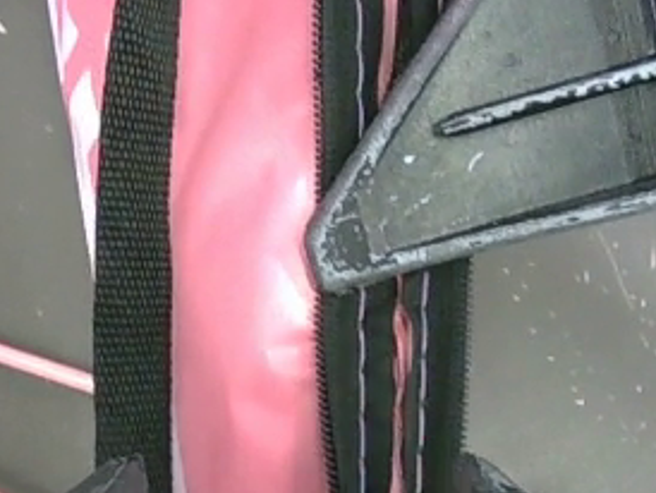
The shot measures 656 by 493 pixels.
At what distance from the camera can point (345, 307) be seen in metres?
0.178

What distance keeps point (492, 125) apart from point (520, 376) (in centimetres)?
23.7

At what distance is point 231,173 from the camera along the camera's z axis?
0.623 feet

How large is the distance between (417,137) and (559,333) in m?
0.251

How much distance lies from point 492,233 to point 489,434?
22.5 centimetres

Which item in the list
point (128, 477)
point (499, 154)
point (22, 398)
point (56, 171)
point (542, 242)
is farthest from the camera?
point (542, 242)

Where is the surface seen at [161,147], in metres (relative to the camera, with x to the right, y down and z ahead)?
(-0.035, -0.020, 0.198)

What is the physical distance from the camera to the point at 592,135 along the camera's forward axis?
0.180 metres

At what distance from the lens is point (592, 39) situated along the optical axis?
0.179 meters

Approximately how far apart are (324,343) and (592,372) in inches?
10.11

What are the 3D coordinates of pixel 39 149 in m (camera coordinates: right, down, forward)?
(-0.120, -0.040, 0.391)

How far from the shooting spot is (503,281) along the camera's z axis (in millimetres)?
411

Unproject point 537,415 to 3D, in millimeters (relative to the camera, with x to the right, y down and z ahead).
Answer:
(88, 71, 391)

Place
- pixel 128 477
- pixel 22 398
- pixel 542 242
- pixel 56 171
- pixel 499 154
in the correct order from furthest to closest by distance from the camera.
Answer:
pixel 542 242, pixel 56 171, pixel 22 398, pixel 499 154, pixel 128 477

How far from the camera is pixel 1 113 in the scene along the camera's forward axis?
0.393 meters

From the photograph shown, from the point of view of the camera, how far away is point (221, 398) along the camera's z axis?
185 millimetres

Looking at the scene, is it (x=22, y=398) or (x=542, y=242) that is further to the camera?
(x=542, y=242)

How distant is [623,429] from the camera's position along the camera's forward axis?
15.63 inches

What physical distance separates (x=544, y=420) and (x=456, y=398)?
0.228 meters

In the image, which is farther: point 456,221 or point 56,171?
point 56,171

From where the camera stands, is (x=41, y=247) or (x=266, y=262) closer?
(x=266, y=262)

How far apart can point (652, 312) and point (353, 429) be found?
28.2 cm

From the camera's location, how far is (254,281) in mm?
183
